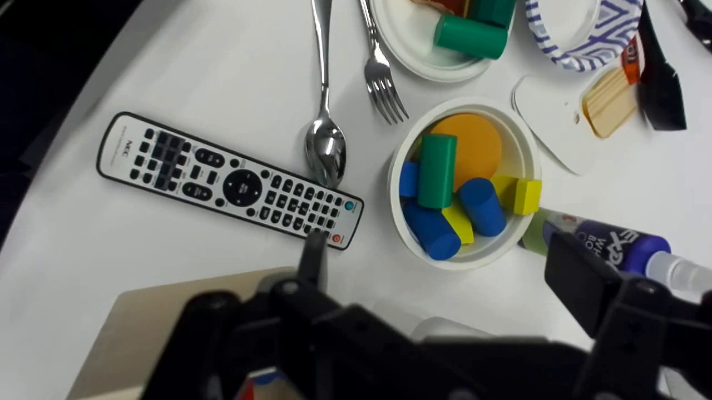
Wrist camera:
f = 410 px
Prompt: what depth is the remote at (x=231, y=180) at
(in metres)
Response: around 0.325 metres

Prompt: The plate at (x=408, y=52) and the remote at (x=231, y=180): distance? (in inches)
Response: around 7.6 inches

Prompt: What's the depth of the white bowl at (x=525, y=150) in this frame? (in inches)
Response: around 14.8 inches

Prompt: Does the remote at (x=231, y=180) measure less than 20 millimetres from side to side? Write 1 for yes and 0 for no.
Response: 0

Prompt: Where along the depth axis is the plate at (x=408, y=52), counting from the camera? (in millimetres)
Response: around 367 millimetres

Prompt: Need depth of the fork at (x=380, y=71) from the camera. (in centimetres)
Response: around 36.7 centimetres

